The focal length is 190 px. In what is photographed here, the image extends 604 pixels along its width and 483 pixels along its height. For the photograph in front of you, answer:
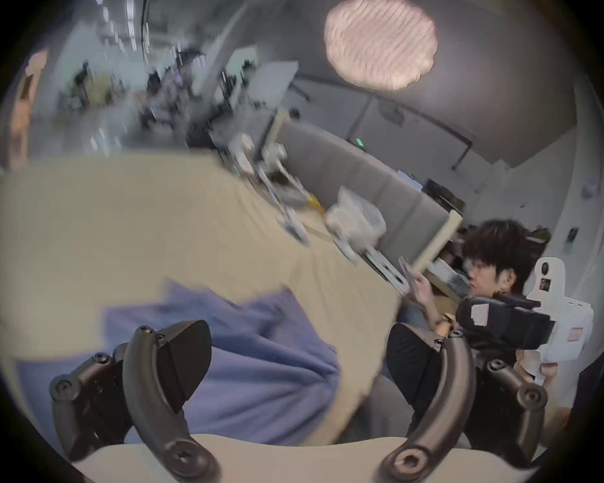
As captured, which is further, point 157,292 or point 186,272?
point 186,272

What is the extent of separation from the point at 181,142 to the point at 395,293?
348.1 centimetres

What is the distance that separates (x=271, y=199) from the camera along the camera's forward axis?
76.7 cm

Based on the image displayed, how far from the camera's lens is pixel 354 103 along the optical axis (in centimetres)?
511.8

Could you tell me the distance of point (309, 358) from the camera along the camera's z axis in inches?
9.92

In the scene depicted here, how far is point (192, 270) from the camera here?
31.5cm

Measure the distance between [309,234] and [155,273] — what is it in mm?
508

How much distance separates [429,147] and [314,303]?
259.08 inches

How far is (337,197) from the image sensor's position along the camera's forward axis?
89.5 cm

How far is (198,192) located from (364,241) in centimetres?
67.0

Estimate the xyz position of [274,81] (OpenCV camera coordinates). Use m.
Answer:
(-0.429, -2.515, 2.167)

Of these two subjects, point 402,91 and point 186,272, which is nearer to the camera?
point 186,272

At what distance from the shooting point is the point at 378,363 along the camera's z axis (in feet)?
1.062

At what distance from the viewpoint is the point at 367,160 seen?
2.616 ft

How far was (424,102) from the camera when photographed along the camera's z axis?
3499mm

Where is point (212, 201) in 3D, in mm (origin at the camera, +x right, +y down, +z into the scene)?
(-289, -129, 545)

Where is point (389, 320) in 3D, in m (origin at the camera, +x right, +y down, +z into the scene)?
(0.251, 0.228, 0.464)

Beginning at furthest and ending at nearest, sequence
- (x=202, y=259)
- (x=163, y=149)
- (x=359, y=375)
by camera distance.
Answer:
(x=163, y=149) → (x=202, y=259) → (x=359, y=375)

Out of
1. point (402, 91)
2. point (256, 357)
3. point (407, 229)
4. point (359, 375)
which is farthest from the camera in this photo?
point (402, 91)

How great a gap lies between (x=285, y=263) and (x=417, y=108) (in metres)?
6.447

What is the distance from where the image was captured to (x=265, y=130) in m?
2.428

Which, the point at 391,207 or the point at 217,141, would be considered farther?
the point at 217,141

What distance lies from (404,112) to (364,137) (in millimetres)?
1729
